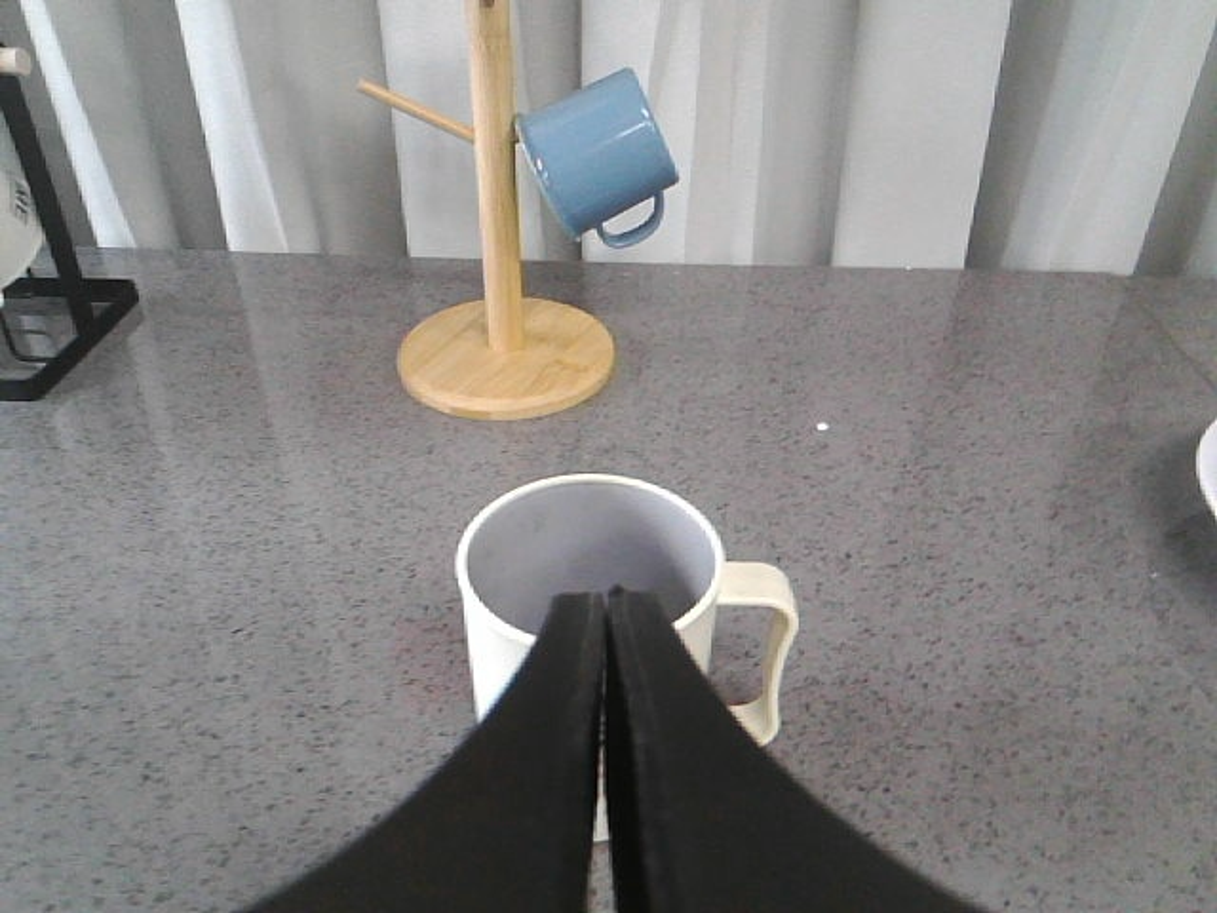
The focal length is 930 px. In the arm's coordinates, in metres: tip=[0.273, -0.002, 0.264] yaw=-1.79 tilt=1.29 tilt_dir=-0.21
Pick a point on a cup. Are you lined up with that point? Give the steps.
Cup: pixel (598, 153)
Where the gripper would land if lowered vertically: below the image
Error right in the image ≈ -0.005 m
Error up in the image ≈ 0.398 m
Image right, in the arm's axes = (cos(yaw), sin(yaw)) = (cos(-1.79), sin(-1.79)) = (-0.217, -0.976)
Image up, in the arm's axes = (-sin(yaw), cos(yaw)) = (0.976, -0.217)
Move = error right × image right + error up × image up = -0.005 × (-0.217, -0.976) + 0.398 × (0.976, -0.217) = (0.390, -0.081) m
New position = tip + move = (0.273, -0.002) + (0.390, -0.081) = (0.663, -0.083) m
Distance to move = √(0.390² + (-0.081)²) = 0.398 m
Lined up (within 0.02 m)? 0.398 ≥ 0.02, so no
